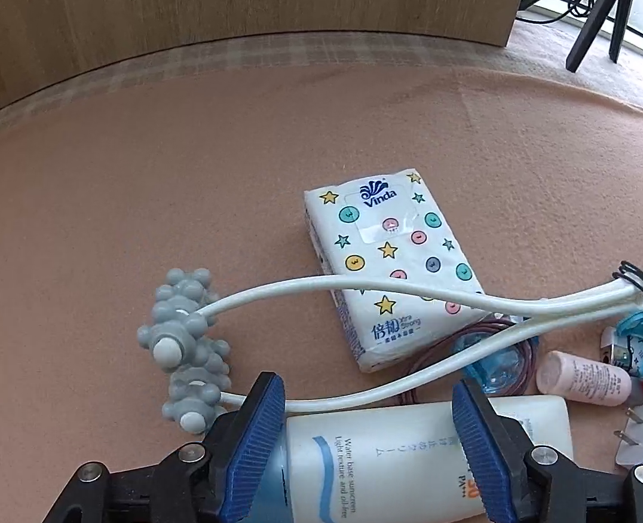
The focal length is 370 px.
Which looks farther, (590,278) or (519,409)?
(590,278)

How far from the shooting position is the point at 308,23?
0.824 ft

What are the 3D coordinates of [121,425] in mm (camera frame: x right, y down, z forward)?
(-89, 68, 132)

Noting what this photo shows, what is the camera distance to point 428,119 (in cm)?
21.0

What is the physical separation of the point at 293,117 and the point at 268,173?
45 millimetres

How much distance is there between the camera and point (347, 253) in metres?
0.137

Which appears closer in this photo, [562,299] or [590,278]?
[562,299]

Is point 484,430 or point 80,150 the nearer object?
point 484,430

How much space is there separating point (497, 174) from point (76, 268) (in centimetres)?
24.0

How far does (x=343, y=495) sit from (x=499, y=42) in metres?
0.359

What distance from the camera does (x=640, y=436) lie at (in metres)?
0.113

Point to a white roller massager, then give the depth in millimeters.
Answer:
(366, 283), 121 millimeters

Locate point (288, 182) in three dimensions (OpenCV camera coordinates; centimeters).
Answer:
(-1.7, -4.0, 18.6)

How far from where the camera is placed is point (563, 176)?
19.9cm

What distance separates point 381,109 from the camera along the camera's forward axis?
0.213 meters

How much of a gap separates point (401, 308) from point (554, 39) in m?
0.401

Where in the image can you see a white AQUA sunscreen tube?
[397, 469]

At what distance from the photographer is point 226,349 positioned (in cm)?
13.2

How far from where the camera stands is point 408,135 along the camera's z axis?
8.00 inches
